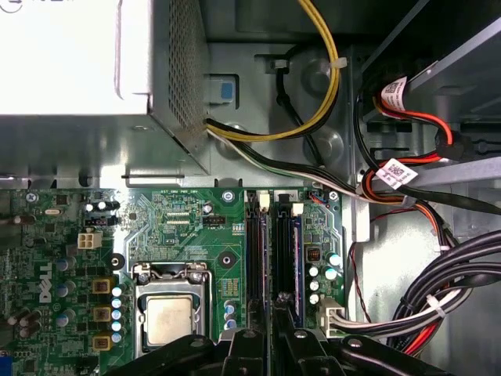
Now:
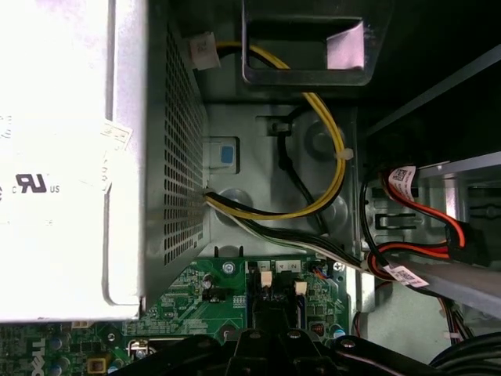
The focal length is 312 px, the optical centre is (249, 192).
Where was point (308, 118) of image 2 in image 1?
[305, 58]
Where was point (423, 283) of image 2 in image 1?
[413, 174]
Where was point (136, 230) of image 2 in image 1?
[145, 35]
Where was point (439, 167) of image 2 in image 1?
[429, 71]
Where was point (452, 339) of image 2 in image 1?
[442, 251]
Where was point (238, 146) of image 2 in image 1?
[237, 83]
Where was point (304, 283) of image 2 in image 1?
[301, 205]
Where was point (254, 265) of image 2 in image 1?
[253, 192]
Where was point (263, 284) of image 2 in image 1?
[261, 207]
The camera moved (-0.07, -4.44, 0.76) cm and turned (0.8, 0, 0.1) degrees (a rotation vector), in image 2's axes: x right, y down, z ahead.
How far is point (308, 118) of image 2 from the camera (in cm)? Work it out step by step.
Match in image 1: (305, 58)
Lens distortion: small
Corrected for the turn = (305, 58) rotated by (-0.8, 0, -0.1) degrees = (304, 63)
Shift in y = 63 - 118 = -55 px
Pixels from centre = 63 - 192 = -129 px
Depth = (focal length * move down - pixels from centre * move ahead) / shift = (312 * (-4.44) - (-129) * 0.76) / (-55) = (-1385.28 - (-98.04)) / (-55) = -1287.24 / (-55) = 23.4 cm
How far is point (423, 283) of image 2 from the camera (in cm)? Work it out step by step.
Match in image 1: (413, 174)
Lens distortion: small
Corrected for the turn = (413, 174) rotated by (-0.8, 0, -0.1) degrees = (413, 178)
Shift in y = 178 - 283 = -105 px
Pixels from centre = 178 - 192 = -14 px
Depth = (focal length * move down - pixels from centre * move ahead) / shift = (312 * (-4.44) - (-14) * 0.76) / (-105) = (-1385.28 - (-10.64)) / (-105) = -1374.64 / (-105) = 13.1 cm
